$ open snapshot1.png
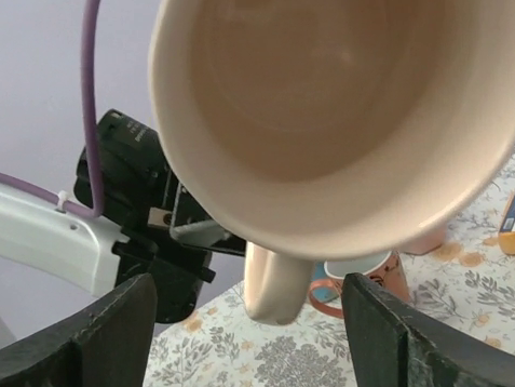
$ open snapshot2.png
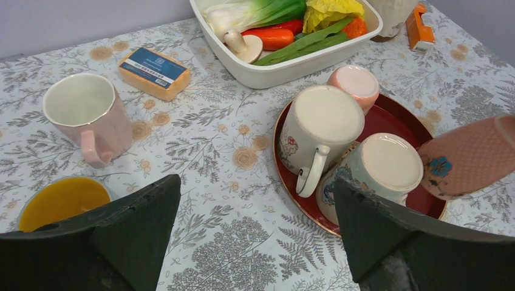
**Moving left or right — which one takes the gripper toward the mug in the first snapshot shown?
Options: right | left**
right

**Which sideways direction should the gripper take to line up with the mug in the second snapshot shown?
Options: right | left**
left

